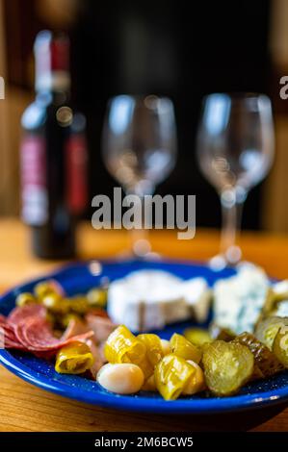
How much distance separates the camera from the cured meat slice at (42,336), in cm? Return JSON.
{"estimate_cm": 60.5}
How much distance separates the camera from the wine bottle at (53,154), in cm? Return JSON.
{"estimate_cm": 95.3}
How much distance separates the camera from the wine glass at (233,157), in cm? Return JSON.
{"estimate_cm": 89.7}
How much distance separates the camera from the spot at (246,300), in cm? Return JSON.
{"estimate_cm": 67.9}
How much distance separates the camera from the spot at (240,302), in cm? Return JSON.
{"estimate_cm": 68.7}
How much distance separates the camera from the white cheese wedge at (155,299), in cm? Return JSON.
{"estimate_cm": 73.4}
